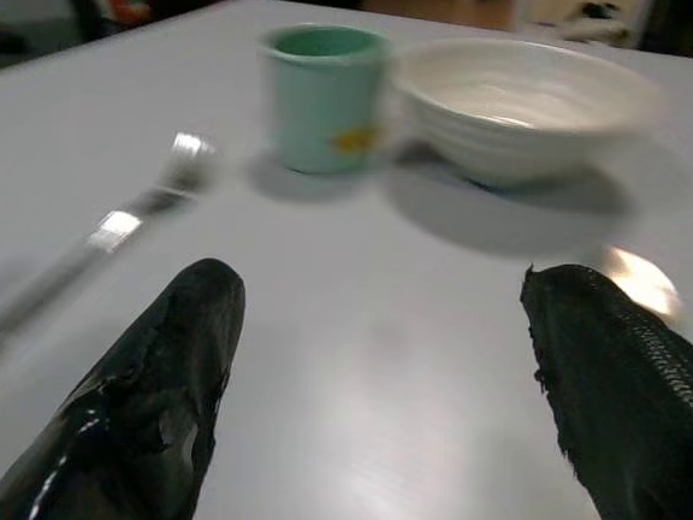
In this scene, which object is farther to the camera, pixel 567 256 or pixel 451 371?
pixel 567 256

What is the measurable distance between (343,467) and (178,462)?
0.125 metres

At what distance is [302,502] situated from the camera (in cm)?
17.2

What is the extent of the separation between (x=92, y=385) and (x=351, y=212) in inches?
9.85

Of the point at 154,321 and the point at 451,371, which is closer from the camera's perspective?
the point at 154,321

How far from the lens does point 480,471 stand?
180 millimetres

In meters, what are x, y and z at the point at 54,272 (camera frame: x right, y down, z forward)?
(-0.151, 0.006, 0.253)

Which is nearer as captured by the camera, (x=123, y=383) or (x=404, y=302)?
(x=123, y=383)

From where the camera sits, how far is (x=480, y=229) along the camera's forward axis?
0.295 metres

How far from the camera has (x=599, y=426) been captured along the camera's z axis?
73mm

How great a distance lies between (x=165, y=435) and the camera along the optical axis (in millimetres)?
66

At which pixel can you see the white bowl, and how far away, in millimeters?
[523, 107], 366 millimeters

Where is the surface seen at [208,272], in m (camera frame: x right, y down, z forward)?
(-0.025, 0.002, 0.090)

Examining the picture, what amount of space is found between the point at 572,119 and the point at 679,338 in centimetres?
33.0

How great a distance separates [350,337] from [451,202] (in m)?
0.132

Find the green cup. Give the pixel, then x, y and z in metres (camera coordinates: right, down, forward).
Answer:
(324, 95), at (-0.014, -0.101, 0.297)

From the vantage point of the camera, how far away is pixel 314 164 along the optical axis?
33.1 cm

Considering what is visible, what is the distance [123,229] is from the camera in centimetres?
28.3

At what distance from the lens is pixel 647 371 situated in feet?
0.210
